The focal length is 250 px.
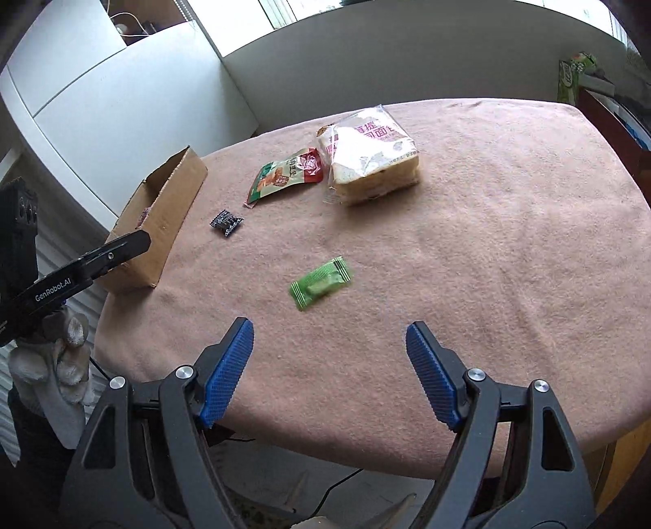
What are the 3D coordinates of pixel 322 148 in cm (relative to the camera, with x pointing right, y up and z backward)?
(-0.4, 11.3, -24.6)

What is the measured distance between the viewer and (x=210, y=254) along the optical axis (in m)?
0.260

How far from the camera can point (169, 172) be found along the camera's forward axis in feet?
1.335

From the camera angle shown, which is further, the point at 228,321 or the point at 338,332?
the point at 228,321

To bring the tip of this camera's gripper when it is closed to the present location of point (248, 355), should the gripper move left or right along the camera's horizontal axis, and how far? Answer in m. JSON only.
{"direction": "left", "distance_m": 0.037}

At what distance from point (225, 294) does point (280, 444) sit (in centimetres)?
14.0

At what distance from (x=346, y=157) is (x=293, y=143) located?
0.162m

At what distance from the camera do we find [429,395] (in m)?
0.079

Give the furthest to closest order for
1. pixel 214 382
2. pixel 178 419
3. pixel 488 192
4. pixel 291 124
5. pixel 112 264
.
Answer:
pixel 291 124
pixel 488 192
pixel 112 264
pixel 214 382
pixel 178 419

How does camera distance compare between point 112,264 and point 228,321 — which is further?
point 228,321

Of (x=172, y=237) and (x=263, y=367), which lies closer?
(x=263, y=367)

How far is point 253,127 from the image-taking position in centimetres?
80.4

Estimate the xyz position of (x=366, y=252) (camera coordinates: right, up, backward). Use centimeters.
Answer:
(3.0, 0.3, -18.8)

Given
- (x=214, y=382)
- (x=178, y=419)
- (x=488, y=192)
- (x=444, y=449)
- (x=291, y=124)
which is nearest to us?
(x=178, y=419)

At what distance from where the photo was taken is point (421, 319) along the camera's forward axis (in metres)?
0.145

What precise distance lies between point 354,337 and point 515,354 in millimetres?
105

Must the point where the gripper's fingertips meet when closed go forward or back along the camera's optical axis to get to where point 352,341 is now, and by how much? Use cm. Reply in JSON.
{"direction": "forward", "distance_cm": 2.5}

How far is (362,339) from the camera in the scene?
152 millimetres

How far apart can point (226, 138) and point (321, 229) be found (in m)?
0.663

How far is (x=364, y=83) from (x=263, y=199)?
2.011ft

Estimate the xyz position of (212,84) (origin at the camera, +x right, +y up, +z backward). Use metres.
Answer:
(-0.363, 0.547, -0.593)

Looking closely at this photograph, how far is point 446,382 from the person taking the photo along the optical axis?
0.223 feet

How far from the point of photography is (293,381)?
151 mm

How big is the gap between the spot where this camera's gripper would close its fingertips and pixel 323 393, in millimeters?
50

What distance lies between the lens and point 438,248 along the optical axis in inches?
6.62

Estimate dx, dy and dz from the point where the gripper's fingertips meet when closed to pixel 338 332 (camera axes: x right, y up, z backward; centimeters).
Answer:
(0.7, -1.3, -3.2)

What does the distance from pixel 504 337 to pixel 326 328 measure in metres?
0.117
